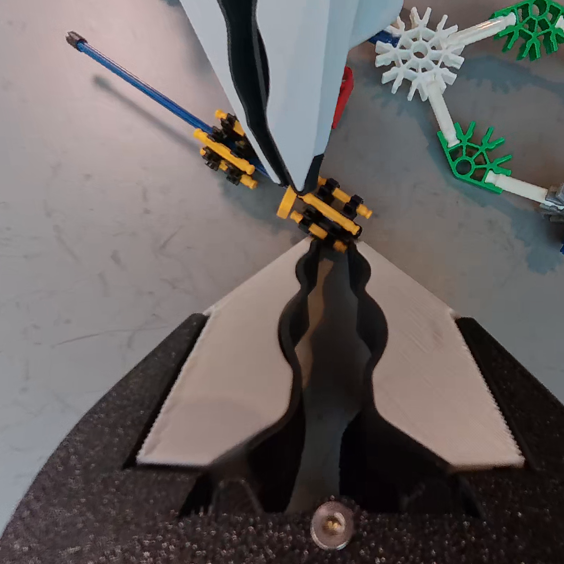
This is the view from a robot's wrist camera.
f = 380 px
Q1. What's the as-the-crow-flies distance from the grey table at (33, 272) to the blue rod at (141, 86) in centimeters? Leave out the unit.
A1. 8.3

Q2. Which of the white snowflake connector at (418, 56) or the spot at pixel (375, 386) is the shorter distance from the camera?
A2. spot at pixel (375, 386)

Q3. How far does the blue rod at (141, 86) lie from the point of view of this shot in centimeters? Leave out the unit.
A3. 16.4

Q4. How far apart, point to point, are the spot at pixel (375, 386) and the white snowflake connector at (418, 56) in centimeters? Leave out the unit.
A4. 15.6

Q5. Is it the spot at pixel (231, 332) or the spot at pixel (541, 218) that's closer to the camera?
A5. spot at pixel (231, 332)

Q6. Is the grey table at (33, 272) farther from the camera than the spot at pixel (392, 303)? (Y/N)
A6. Y

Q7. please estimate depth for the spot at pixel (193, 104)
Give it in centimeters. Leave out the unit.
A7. 17.3

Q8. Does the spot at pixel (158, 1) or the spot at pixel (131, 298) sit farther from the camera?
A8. spot at pixel (158, 1)

